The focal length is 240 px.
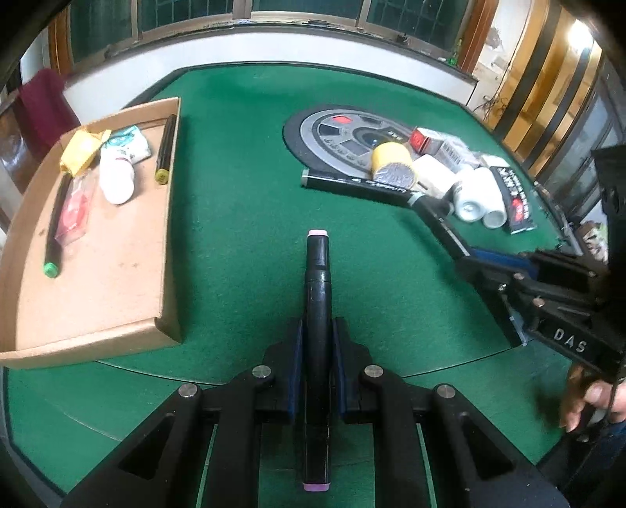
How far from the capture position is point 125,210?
6.05 inches

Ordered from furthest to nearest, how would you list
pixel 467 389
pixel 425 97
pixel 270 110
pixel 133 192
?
pixel 425 97
pixel 270 110
pixel 133 192
pixel 467 389

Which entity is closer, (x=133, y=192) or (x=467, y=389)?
(x=467, y=389)

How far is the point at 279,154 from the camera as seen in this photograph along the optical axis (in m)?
0.22

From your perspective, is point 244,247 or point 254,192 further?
point 254,192

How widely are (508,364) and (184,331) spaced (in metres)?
0.24

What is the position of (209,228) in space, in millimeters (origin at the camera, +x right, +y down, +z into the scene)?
(-77, -28, 164)

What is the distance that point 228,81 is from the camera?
0.34 meters

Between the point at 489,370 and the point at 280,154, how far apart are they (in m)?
0.27

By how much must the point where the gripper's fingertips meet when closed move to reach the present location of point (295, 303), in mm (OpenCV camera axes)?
(-11, -12, 14)

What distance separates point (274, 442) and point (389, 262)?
0.14 meters

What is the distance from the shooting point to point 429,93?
19.71 inches

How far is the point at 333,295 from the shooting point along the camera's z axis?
15.1 cm

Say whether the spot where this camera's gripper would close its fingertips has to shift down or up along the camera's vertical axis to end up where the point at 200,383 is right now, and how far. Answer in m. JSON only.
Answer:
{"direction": "down", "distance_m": 0.031}

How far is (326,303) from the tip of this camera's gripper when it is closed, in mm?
19

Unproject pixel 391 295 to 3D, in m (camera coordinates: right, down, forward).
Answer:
(0.052, 0.020, 0.157)

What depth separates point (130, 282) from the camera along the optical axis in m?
0.13

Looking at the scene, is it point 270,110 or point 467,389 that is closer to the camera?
point 467,389

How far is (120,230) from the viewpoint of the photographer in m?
0.14

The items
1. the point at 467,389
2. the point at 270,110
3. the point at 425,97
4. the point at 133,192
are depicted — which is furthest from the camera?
the point at 425,97

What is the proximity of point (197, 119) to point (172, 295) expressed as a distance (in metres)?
0.26

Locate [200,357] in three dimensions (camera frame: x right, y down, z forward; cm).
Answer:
(-6.5, 5.3, 11.9)

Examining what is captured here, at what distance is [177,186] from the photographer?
0.18 metres

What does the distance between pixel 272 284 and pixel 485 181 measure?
0.835 feet

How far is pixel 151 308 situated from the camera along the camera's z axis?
0.407ft

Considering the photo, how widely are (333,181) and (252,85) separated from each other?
31.9 centimetres

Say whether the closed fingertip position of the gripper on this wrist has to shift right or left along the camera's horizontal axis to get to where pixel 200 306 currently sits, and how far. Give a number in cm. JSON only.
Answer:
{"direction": "left", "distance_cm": 7.0}
